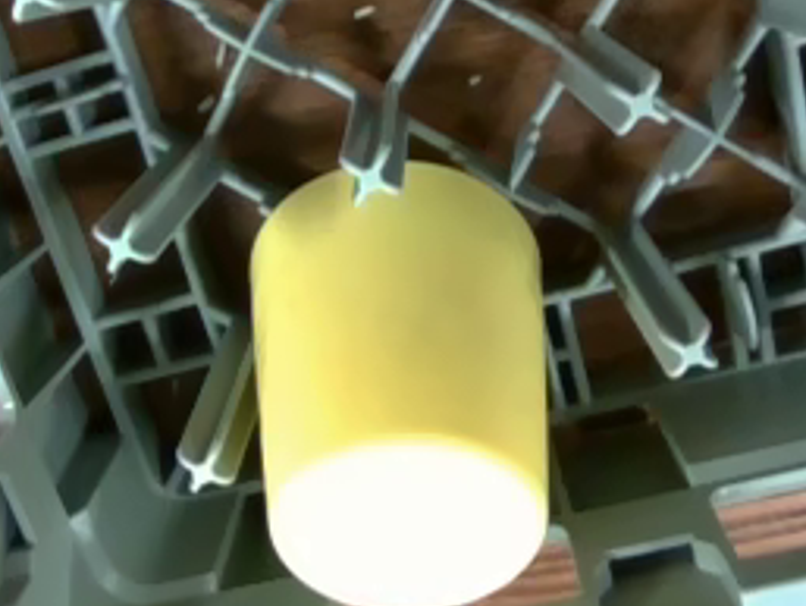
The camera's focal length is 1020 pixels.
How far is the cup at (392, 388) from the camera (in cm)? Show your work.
Real span ~ 6.3 cm
Opposite edges: (259, 395), (547, 380)
Apparent span = sqrt((547 - 259)**2 + (395 - 380)**2) = 288 px
Depth = focal length * real span / apparent span = 1020 * 6.3 / 288 = 22.3 cm
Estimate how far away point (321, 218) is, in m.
0.228
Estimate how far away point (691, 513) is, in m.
0.243
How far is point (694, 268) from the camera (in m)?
0.286
